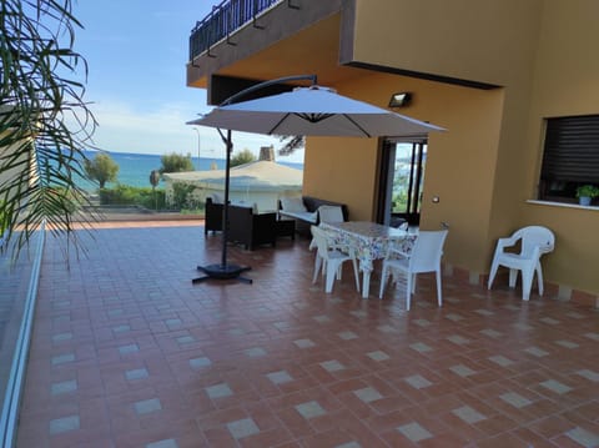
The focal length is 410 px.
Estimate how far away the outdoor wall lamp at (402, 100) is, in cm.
679.9
